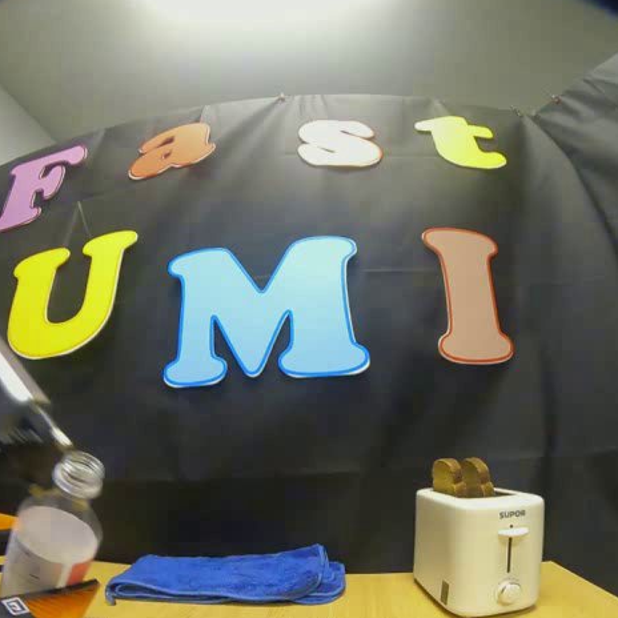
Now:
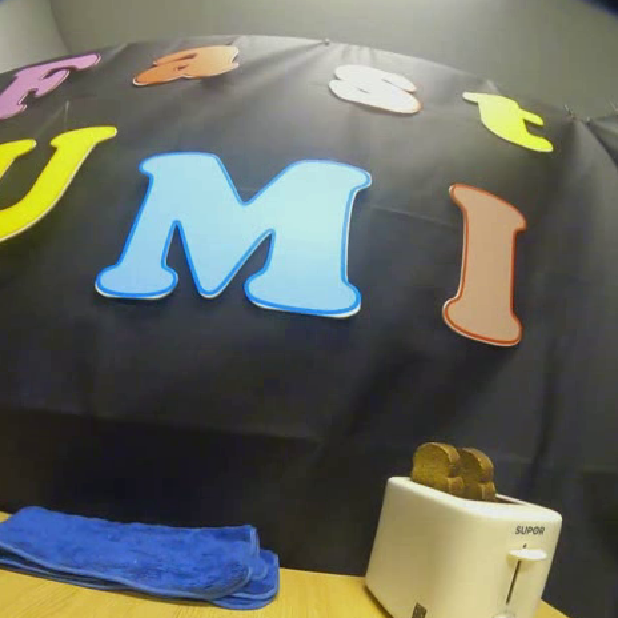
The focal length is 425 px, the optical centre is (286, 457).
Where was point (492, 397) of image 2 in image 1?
[497, 407]
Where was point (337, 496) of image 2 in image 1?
[383, 511]
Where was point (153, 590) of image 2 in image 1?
[251, 598]
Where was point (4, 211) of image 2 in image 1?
[68, 321]
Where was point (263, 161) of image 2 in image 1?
[265, 248]
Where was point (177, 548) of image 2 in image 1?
[267, 567]
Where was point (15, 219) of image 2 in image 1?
[80, 328]
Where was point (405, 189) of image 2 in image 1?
[387, 246]
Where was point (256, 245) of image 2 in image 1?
[279, 326]
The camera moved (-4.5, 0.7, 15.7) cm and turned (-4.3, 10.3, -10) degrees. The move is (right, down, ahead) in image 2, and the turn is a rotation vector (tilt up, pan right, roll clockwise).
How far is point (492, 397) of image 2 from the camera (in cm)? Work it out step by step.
In image 1: (497, 407)
Lens distortion: too large to triangulate
Depth ≈ 55.2 cm
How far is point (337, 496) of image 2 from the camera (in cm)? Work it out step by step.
In image 1: (383, 511)
Lens distortion: too large to triangulate
Depth ≈ 54.3 cm
